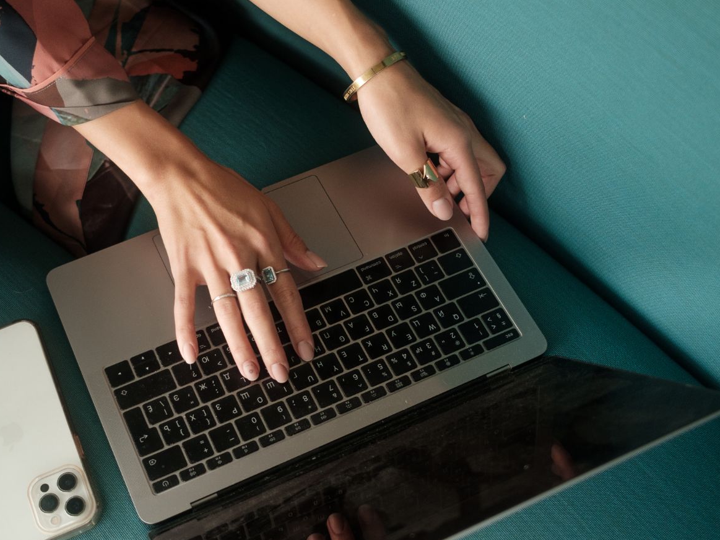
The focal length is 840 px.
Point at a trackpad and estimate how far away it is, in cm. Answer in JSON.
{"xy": [306, 225], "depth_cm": 63.8}
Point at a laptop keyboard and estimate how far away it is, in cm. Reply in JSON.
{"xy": [342, 372], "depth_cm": 58.0}
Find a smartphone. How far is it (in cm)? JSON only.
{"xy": [13, 443], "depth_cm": 57.2}
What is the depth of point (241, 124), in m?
0.705
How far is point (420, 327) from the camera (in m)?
0.596
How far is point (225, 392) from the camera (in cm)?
57.5
